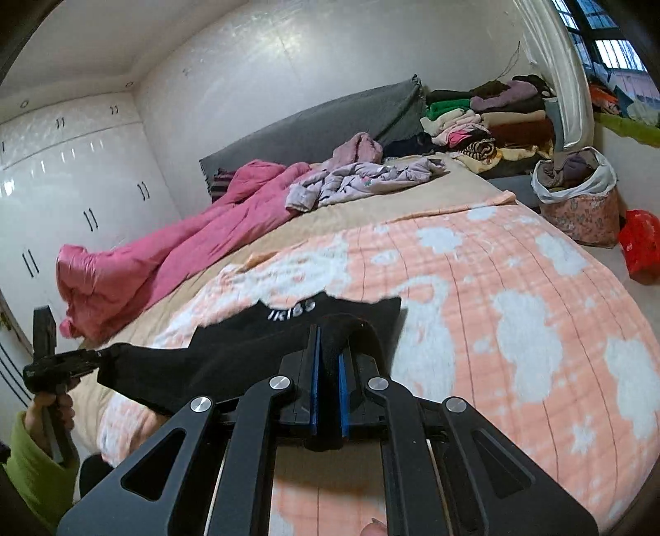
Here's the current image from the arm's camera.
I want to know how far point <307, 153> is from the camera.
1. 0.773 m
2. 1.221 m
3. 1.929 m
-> 3. 1.929 m
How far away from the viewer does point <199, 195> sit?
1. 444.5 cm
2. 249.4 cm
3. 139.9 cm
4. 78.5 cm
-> 2. 249.4 cm
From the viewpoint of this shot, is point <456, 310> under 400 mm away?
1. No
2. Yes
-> 2. Yes
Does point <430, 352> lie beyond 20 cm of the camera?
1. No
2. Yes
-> 2. Yes
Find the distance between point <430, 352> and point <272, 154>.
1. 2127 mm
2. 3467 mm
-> 1. 2127 mm
